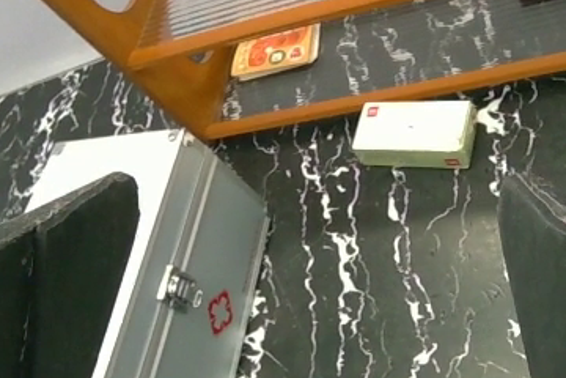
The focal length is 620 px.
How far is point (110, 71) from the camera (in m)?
0.898
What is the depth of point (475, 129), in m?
0.600
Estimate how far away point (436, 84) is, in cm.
62.1
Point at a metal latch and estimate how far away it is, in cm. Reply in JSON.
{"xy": [180, 290], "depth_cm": 47.4}
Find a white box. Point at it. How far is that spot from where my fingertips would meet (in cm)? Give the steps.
Where the fingertips would meet: at (316, 184), depth ≈ 14.9 cm
White box: at (403, 133), depth ≈ 58.9 cm
Forward = object depth - fingertip depth = 58.9 - 14.9 = 44.0 cm
Right of the fingertips ≈ 5.8 cm
Down from the fingertips ≈ 0.1 cm
Straight-line distance = sqrt(forward^2 + right^2 + down^2) = sqrt(44.0^2 + 5.8^2 + 0.1^2) = 44.4 cm
